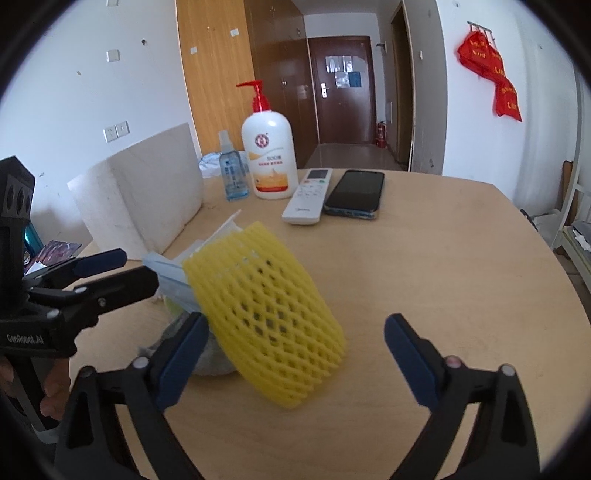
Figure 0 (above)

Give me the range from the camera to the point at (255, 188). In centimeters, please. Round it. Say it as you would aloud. thirty-seven centimetres
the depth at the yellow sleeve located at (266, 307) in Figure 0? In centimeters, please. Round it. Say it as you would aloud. twelve centimetres
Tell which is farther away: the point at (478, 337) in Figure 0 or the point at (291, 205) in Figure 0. the point at (291, 205) in Figure 0
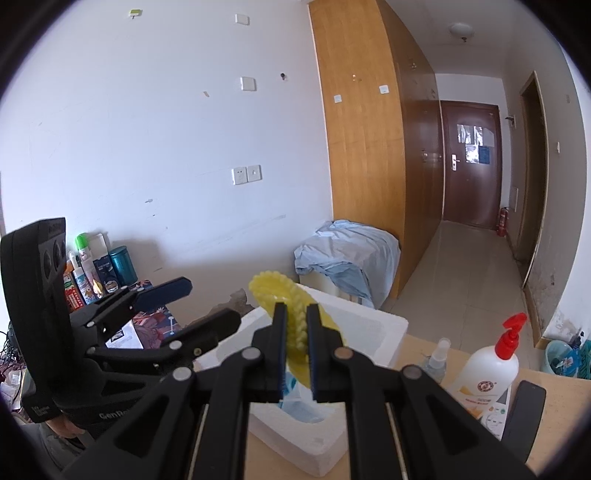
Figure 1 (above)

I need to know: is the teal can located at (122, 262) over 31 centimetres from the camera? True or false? true
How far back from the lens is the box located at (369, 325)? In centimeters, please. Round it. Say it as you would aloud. twenty-four centimetres
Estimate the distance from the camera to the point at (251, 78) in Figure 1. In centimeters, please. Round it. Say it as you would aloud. ninety-seven centimetres
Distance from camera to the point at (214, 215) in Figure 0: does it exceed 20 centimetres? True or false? true
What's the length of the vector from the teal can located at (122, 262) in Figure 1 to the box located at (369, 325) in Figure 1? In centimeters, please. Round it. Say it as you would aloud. eighty-seven centimetres
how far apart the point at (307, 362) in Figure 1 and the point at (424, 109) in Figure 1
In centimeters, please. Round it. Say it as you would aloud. two hundred forty-three centimetres
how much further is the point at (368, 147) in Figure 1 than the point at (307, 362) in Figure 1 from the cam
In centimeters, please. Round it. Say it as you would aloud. one hundred twenty-seven centimetres
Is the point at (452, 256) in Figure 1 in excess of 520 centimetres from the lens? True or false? false
